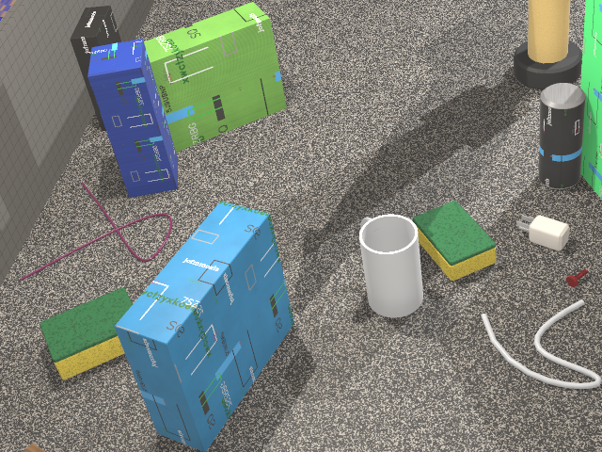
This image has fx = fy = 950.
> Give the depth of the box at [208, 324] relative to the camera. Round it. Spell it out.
Ninety-five centimetres
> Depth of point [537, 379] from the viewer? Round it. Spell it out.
One hundred one centimetres
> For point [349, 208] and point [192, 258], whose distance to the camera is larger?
Point [349, 208]
